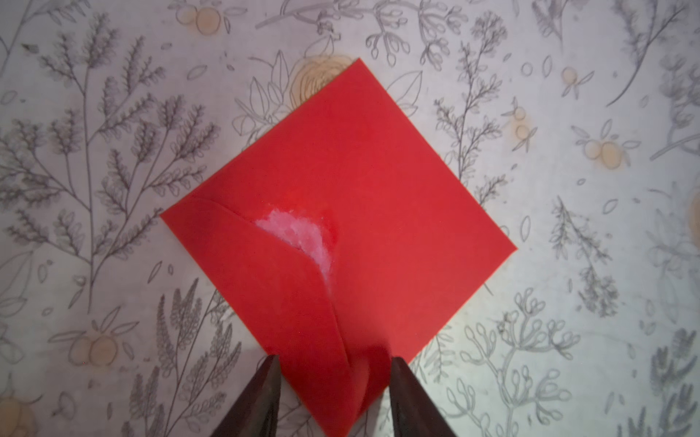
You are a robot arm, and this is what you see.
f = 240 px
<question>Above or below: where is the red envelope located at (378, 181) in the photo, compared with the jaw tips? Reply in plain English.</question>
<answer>In the photo, the red envelope located at (378, 181) is above the jaw tips.</answer>
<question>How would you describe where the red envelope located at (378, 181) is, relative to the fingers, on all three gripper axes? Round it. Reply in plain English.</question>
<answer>About 2 cm to the right, 6 cm up and 4 cm forward.</answer>
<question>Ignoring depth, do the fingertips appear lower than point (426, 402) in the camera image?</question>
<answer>No.</answer>
